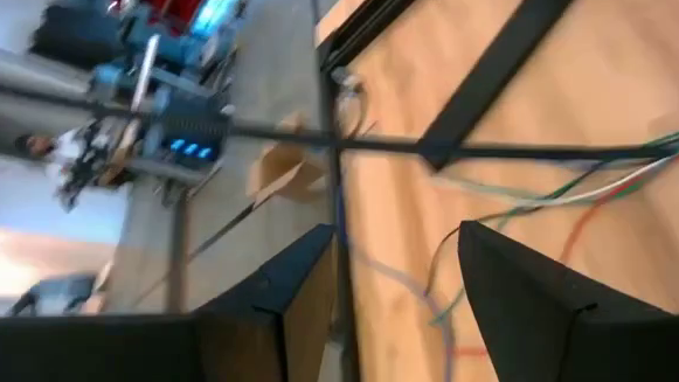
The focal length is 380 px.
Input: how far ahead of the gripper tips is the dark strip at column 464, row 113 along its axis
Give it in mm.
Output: 329 millimetres forward.
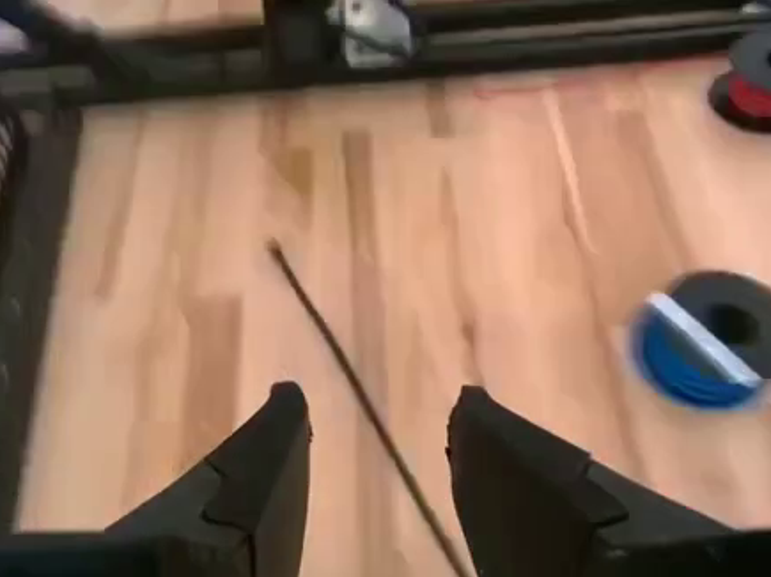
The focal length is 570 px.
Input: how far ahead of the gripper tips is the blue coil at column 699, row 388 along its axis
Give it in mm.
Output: 169 millimetres forward.
